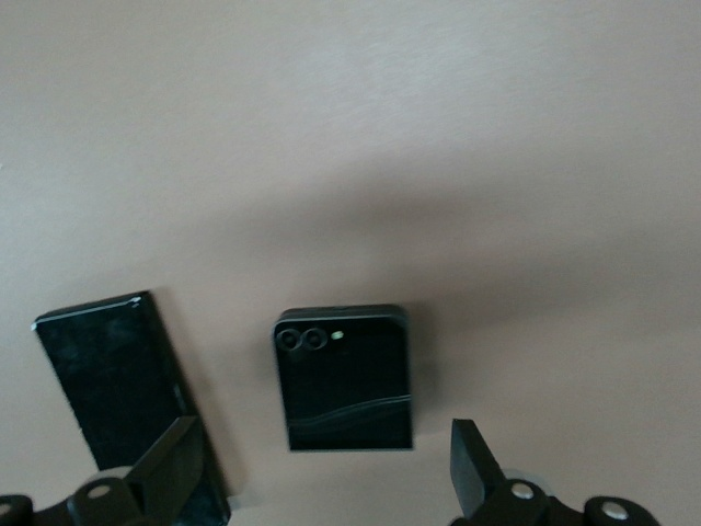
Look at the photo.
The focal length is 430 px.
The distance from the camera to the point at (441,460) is 251 millimeters.
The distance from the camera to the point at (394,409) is 228 millimeters.
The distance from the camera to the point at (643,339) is 219 millimeters.
